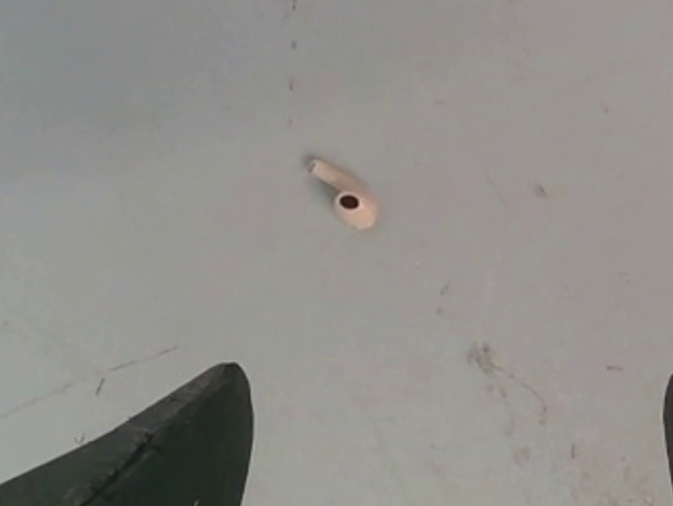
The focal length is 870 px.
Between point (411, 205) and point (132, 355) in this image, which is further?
point (411, 205)

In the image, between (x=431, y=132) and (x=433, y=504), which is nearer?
(x=433, y=504)

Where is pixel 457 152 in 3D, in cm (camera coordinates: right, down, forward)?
(4.8, -3.9, 34.1)

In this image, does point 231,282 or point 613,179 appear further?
point 613,179

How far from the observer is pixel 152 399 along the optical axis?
1.026 feet

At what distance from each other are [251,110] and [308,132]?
0.87 inches

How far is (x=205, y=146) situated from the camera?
1.077 feet

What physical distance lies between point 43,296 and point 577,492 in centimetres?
20.8

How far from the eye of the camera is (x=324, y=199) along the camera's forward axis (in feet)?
1.09

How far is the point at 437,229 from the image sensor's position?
1.098ft

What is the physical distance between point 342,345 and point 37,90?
140 millimetres

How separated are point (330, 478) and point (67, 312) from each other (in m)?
0.11

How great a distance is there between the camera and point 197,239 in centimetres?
32.3

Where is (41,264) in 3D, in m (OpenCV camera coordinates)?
(-0.099, 0.004, 0.315)

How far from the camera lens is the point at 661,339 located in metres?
0.34

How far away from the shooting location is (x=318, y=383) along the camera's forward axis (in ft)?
1.05

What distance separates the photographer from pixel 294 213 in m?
0.33

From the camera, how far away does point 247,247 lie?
0.33 metres

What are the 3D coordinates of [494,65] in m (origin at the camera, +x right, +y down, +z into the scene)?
(0.064, -0.075, 0.348)

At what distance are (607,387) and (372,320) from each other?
98 millimetres
